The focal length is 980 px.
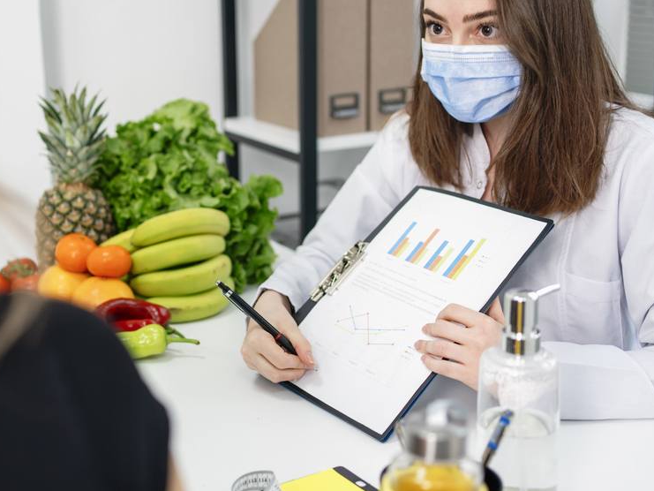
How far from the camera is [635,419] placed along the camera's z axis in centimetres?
123

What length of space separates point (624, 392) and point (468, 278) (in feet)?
0.75

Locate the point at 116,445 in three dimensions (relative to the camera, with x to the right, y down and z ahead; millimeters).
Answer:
(-121, 115, 556)

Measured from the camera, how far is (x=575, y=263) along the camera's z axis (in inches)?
57.5

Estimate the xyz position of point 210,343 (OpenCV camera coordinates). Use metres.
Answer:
(-0.18, 0.15, 1.48)

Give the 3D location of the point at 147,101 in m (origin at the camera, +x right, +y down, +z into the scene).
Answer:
(-0.52, -0.42, 2.77)

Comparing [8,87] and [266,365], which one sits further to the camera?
[8,87]

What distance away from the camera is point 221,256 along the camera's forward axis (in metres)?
1.66

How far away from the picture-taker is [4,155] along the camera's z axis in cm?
240

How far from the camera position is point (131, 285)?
1596 mm

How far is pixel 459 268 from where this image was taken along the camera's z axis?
4.14 ft

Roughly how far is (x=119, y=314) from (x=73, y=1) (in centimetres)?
138

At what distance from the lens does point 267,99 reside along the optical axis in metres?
2.74

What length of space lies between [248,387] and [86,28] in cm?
161

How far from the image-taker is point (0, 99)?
7.83ft

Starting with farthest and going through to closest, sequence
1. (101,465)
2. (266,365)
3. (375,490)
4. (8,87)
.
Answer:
(8,87), (266,365), (375,490), (101,465)

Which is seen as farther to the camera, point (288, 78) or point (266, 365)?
point (288, 78)

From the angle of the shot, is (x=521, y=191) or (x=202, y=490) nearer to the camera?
(x=202, y=490)

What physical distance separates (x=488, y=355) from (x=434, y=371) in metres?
0.27

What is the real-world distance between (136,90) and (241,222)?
116cm

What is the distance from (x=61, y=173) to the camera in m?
1.70

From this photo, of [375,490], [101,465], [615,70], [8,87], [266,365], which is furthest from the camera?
[8,87]

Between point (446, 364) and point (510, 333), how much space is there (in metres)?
0.29
